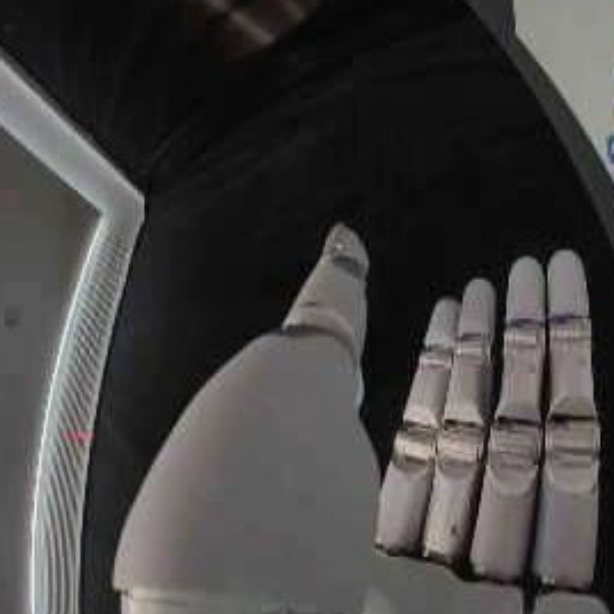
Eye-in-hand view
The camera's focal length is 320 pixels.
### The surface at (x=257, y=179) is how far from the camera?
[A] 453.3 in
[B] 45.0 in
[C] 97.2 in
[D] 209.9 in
[B] 45.0 in

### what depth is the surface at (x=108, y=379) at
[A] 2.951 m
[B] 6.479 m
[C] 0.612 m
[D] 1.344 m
[D] 1.344 m

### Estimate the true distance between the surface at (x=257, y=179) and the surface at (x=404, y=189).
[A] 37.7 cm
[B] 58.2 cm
[B] 58.2 cm

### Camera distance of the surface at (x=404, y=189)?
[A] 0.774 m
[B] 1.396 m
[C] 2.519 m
[A] 0.774 m

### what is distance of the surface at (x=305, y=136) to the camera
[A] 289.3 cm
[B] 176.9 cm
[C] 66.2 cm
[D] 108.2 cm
[D] 108.2 cm

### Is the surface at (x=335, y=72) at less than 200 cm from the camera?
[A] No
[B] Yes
[B] Yes

